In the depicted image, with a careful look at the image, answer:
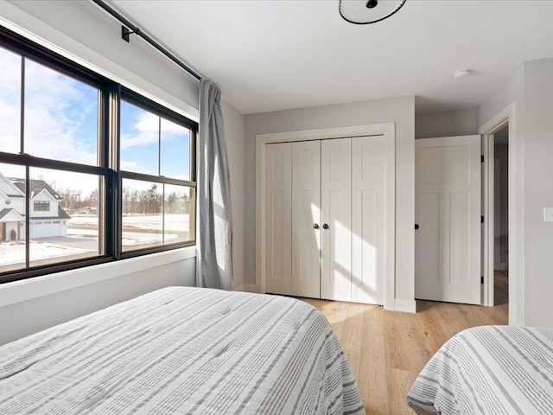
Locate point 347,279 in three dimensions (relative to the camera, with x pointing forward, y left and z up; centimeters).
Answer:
(352, -89, -90)

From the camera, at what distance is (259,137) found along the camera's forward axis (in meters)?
3.79

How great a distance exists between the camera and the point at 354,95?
10.6 ft

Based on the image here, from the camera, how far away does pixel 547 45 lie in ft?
7.27

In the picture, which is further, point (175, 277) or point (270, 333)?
point (175, 277)

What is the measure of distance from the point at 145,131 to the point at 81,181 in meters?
0.73

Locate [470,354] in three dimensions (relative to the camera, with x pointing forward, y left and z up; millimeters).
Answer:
(1161, -802, -606)

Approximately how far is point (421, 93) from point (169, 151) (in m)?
2.80

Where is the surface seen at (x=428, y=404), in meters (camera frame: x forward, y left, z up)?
(1.35, -0.73, -0.94)

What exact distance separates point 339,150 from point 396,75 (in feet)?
3.47

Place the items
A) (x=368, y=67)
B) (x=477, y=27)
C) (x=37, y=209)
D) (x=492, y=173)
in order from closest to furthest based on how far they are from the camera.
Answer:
(x=37, y=209), (x=477, y=27), (x=368, y=67), (x=492, y=173)

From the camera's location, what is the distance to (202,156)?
277 centimetres

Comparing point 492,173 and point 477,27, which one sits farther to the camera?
point 492,173

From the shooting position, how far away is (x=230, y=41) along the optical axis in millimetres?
2182

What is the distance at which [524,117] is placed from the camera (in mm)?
2475

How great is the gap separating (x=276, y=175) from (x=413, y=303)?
227cm

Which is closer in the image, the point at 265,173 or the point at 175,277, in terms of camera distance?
the point at 175,277

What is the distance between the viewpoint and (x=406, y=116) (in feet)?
10.6

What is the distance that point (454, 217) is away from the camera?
11.4 feet

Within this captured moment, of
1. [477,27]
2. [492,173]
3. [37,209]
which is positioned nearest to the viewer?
[37,209]

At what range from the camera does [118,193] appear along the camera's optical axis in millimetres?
2090

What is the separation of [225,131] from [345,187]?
5.29ft

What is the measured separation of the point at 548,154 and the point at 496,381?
2.40 metres
